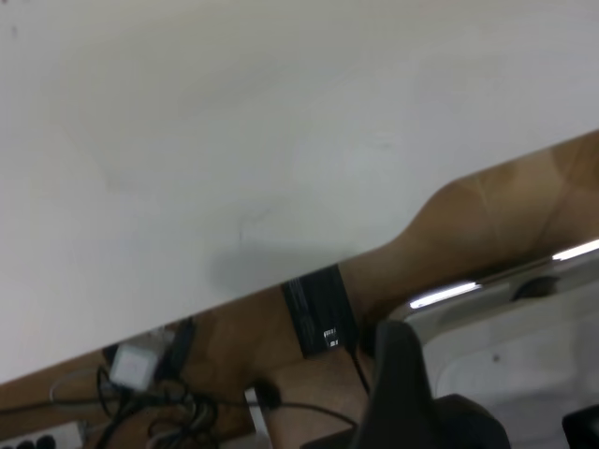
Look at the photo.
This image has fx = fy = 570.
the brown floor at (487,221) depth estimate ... 140.8 cm
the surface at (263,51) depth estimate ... 37.2 cm
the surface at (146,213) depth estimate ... 37.2 cm
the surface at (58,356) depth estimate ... 37.2 cm
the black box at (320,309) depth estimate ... 146.1 cm
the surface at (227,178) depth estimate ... 37.3 cm
